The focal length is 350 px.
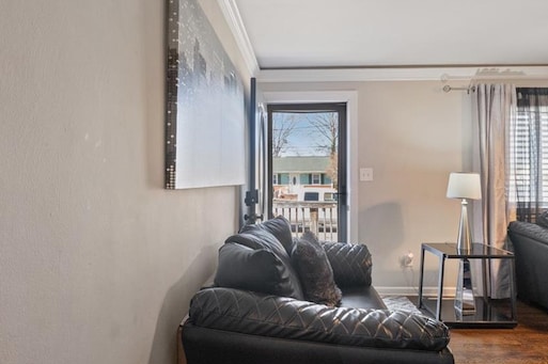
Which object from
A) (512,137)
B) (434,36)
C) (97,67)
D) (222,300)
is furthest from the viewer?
(512,137)

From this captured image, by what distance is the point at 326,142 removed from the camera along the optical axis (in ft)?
13.0

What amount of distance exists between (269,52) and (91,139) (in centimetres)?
275

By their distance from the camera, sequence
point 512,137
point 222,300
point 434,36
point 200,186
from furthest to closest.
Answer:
point 512,137
point 434,36
point 200,186
point 222,300

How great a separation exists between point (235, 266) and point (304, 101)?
9.15 feet

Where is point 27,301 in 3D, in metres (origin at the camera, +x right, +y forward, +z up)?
(-0.43, 0.62, -0.21)

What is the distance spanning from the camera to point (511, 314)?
122 inches

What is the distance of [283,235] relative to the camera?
2352 mm

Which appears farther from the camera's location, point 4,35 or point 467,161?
point 467,161

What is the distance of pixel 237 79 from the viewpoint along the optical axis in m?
2.50

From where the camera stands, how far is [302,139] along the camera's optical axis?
3.99 metres

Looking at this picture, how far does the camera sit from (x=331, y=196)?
4.00 metres

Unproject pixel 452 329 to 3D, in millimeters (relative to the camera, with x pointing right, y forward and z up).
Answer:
(1447, 2882, -1192)

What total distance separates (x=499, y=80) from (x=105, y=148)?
4.07 m

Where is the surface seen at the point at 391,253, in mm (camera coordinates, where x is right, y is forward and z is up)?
(1243, 3742, -753)

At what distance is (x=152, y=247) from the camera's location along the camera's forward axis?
3.83ft

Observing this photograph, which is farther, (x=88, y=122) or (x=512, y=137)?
(x=512, y=137)

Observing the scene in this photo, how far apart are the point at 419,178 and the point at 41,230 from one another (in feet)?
12.0

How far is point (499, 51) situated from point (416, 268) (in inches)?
88.6

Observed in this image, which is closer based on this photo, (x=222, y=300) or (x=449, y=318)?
(x=222, y=300)

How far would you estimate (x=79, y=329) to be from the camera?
775mm

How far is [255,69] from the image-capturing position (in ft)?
11.7

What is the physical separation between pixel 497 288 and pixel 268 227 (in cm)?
272
